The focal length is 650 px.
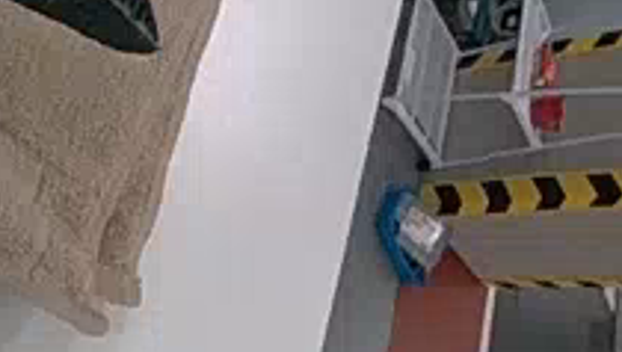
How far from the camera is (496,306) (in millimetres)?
3099

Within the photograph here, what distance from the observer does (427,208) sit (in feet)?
7.810

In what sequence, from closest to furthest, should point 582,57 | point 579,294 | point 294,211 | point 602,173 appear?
point 294,211 < point 602,173 < point 582,57 < point 579,294

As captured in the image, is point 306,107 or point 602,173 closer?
point 306,107

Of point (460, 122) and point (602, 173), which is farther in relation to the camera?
point (460, 122)

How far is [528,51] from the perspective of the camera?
6.820 ft

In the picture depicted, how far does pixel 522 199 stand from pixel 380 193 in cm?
50.4

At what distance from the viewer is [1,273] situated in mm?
232

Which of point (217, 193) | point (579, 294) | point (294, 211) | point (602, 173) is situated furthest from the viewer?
point (579, 294)

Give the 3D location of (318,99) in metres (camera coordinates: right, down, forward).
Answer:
(0.007, -0.052, 0.445)

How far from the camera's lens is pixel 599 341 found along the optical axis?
16.855 ft

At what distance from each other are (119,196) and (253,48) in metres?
0.139

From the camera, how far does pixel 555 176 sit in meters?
2.097

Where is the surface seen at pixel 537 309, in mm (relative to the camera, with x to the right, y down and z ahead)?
(1359, 800, 3678)

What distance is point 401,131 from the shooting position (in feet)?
7.581

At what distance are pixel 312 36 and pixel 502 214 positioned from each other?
1.933m

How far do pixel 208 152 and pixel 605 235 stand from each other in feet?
7.079

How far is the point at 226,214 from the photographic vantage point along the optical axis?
14.30 inches

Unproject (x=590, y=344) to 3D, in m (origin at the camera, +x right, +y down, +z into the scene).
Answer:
(2.241, 1.356, 4.826)

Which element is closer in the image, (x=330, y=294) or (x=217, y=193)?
(x=217, y=193)

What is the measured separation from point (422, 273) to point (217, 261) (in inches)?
73.40

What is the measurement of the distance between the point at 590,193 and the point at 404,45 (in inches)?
32.90

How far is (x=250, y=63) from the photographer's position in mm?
390
